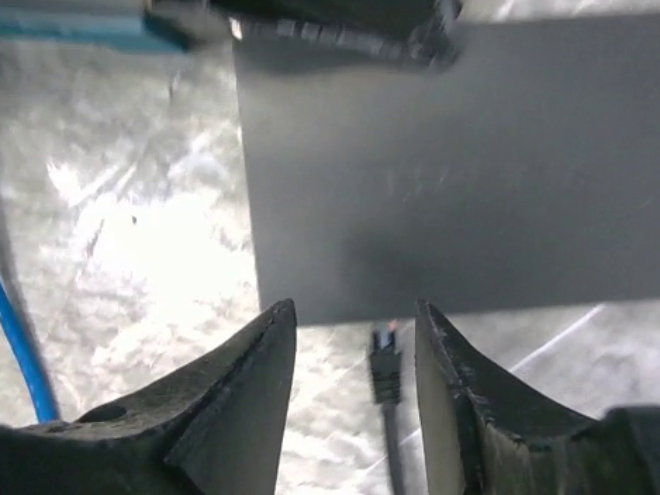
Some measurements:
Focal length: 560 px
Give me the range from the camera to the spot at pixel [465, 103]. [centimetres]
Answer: It's 20.3 centimetres away.
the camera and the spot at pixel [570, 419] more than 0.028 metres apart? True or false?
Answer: True
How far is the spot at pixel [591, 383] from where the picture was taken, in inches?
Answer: Looks like 8.6 inches.
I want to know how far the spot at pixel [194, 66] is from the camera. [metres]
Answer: Close to 0.209 metres.
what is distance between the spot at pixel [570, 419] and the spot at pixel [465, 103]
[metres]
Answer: About 0.156 metres, straight-line.
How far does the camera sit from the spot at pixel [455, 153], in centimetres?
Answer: 20.7 centimetres from the camera.
